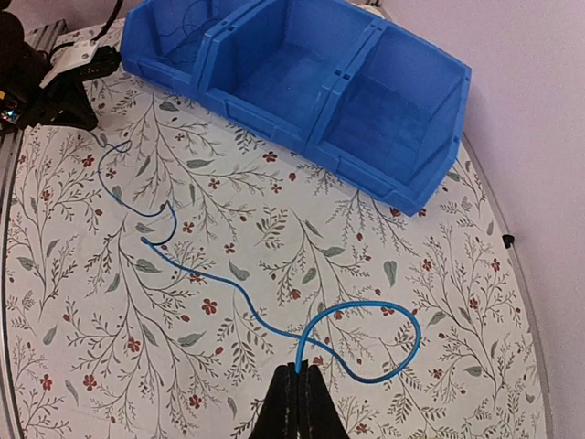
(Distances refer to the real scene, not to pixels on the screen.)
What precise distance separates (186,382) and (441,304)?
312 mm

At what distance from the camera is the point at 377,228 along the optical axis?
1.237ft

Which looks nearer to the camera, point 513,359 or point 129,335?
point 129,335

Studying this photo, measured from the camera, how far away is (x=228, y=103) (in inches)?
13.85

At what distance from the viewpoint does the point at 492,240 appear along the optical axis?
39.9cm

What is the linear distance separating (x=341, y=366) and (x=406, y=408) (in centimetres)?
9.9

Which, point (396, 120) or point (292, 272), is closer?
point (292, 272)

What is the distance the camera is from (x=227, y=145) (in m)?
0.39

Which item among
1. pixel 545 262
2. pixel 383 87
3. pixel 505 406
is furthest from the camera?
pixel 383 87

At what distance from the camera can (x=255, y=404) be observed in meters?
0.28

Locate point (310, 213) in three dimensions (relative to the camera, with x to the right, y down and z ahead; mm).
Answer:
(20, -5, 371)

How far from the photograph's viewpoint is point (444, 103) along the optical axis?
0.41 metres

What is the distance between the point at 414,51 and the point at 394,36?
0.04 meters

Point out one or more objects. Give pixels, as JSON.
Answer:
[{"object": "thin blue cable", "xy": [416, 336]}]

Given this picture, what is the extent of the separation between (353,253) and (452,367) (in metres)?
0.20

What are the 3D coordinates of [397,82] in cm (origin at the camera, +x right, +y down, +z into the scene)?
(16.8, -21.9, 45.7)

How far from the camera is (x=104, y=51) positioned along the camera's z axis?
0.850 ft

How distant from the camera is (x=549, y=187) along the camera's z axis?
33.8 centimetres
